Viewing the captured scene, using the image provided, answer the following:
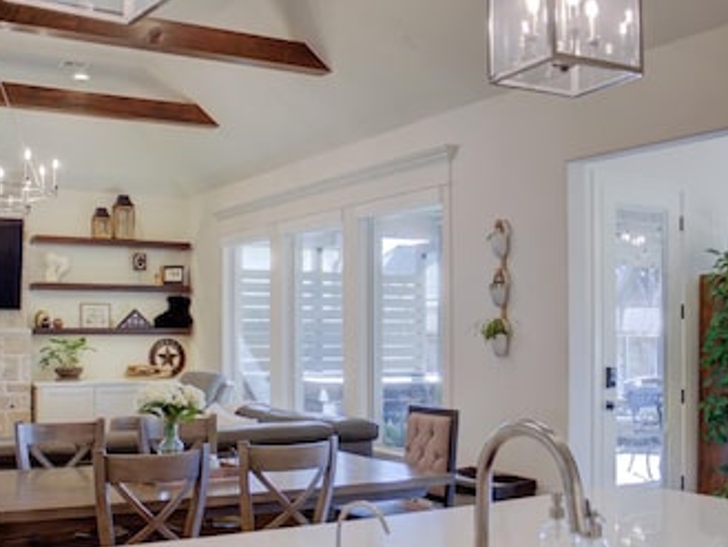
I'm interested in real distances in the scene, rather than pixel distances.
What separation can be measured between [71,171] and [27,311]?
1512 millimetres

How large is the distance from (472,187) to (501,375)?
125 centimetres

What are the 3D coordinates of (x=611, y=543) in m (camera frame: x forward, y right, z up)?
(2.07, 0.57, -0.62)

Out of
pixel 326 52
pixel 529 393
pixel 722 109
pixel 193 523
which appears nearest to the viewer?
pixel 193 523

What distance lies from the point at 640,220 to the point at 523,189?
97cm

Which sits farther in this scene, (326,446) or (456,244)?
(456,244)

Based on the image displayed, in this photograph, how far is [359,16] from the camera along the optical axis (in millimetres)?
5997

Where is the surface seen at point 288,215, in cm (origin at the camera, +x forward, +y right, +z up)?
(835, -66, 51)

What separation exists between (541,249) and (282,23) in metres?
2.58

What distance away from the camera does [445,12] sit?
5.43 metres

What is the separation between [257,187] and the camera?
8.97 meters

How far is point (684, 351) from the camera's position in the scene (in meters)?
6.26

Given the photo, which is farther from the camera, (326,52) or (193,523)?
(326,52)

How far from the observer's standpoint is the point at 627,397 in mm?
5838

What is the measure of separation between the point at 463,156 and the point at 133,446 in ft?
9.39

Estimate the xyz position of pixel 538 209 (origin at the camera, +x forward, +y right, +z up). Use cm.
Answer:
(551, 105, 38)

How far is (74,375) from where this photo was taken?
31.8 feet

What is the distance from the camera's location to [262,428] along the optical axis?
5.01 meters

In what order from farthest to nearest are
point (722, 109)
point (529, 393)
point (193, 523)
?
point (529, 393) → point (722, 109) → point (193, 523)

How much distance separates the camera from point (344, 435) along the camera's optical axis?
222 inches

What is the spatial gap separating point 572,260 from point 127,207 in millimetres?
6163

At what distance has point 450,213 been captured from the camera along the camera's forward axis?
6292 mm

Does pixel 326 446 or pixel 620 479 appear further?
pixel 620 479
